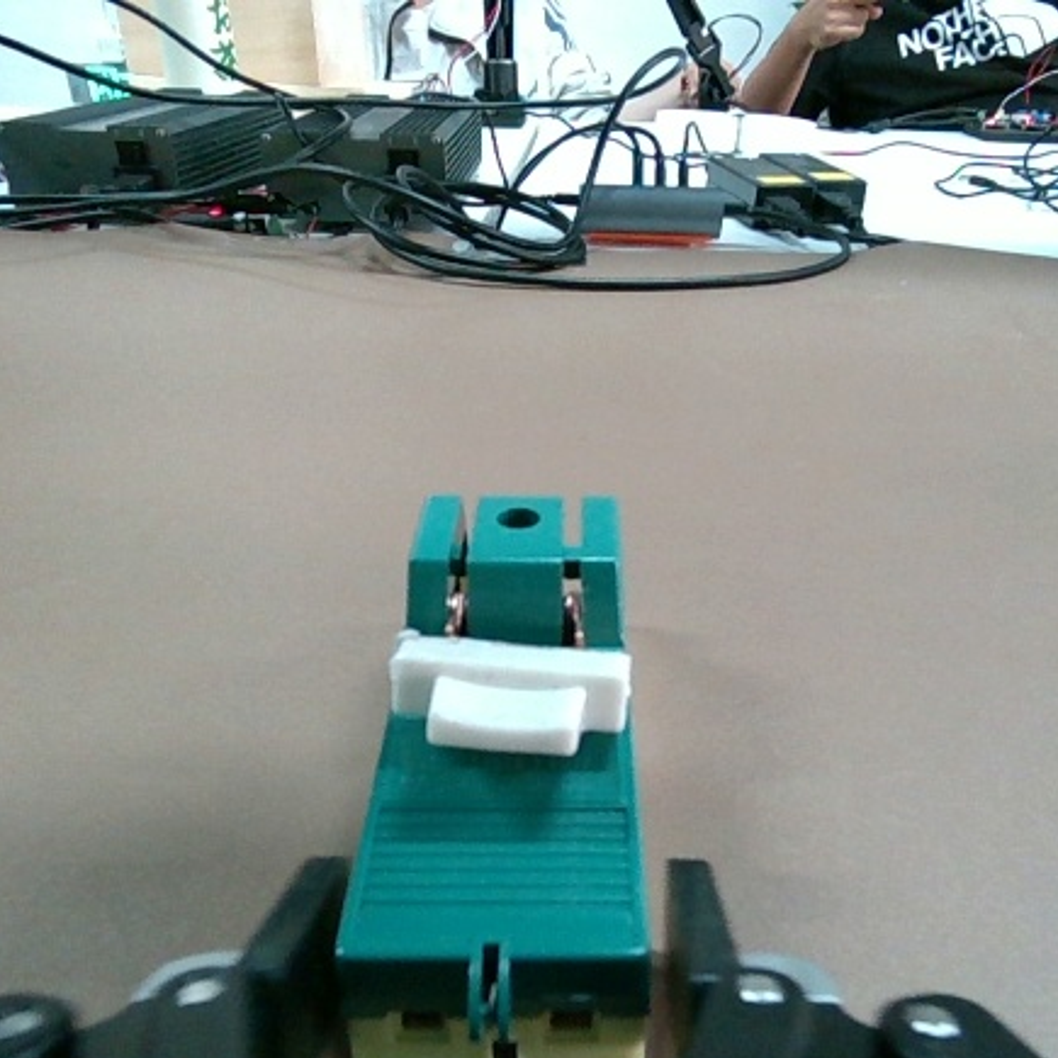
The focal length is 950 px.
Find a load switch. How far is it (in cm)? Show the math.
Pixel: (499, 830)
Opposite edges: (370, 792), (638, 792)
Size in the image = 638 - 370 = 268 px
Actual size ~ 4.2 cm
Depth = focal length * actual size / size in the image = 950 * 4.2 / 268 = 14.9 cm
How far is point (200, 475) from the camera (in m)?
0.311
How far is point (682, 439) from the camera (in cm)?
34.0
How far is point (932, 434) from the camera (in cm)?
34.7
